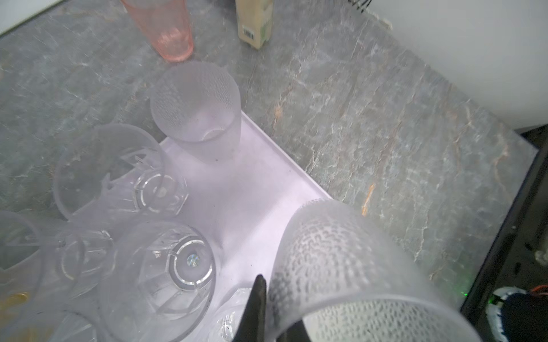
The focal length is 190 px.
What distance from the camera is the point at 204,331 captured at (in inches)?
8.29

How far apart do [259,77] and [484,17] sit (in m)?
0.355

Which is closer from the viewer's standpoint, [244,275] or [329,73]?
[244,275]

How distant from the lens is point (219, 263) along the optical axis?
0.750 feet

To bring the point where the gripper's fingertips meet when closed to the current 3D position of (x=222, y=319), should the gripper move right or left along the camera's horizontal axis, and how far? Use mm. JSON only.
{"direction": "left", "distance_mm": 55}

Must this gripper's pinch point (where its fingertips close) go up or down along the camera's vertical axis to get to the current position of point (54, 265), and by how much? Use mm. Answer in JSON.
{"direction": "down", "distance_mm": 45}

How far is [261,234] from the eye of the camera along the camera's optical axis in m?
0.240

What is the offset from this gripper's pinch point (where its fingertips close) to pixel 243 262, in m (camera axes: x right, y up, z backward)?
(-0.035, -0.049, -0.137)

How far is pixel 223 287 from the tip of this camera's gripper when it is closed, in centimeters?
15.8

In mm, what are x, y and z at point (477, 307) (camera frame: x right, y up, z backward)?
(253, -154, -236)

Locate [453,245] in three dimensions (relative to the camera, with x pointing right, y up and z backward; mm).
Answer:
(244, -90, -258)

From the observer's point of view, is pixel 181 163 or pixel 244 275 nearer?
pixel 244 275

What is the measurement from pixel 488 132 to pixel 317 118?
0.278m

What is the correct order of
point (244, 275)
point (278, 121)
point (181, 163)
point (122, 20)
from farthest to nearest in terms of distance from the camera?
point (122, 20)
point (278, 121)
point (181, 163)
point (244, 275)

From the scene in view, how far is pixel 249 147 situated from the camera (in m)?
0.266

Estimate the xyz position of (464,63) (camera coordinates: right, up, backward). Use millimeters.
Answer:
(343, 185, -342)

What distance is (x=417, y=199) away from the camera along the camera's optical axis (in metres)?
0.270

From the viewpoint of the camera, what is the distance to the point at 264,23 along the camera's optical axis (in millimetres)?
279

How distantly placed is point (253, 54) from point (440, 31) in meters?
0.336

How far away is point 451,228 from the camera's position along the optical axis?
26.3cm

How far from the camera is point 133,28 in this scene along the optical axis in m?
0.304

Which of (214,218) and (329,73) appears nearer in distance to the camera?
(214,218)

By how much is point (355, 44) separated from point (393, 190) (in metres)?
0.241

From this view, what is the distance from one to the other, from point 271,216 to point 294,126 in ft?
0.413

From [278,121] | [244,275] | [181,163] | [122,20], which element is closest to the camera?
[244,275]

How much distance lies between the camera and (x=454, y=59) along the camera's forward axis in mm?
349

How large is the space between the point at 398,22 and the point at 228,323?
0.552m
